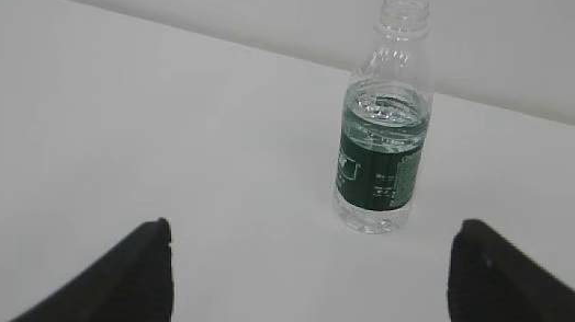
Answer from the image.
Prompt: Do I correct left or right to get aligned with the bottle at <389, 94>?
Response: right

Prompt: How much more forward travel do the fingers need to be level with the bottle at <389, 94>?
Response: 22.4 centimeters

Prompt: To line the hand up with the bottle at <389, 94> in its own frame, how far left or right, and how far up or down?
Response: right 5.6 centimeters / down 5.1 centimeters

